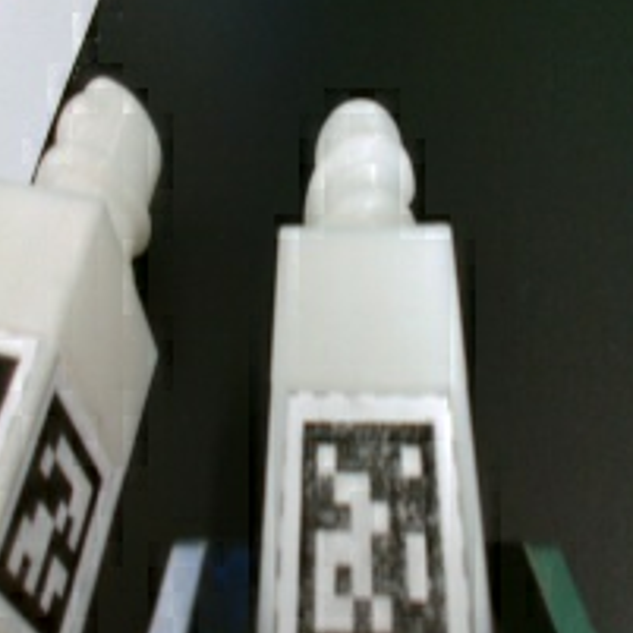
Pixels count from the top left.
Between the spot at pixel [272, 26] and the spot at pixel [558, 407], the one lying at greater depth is the spot at pixel [272, 26].
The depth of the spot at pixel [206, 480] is 107 millimeters.
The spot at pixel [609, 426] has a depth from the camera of 104 millimeters.
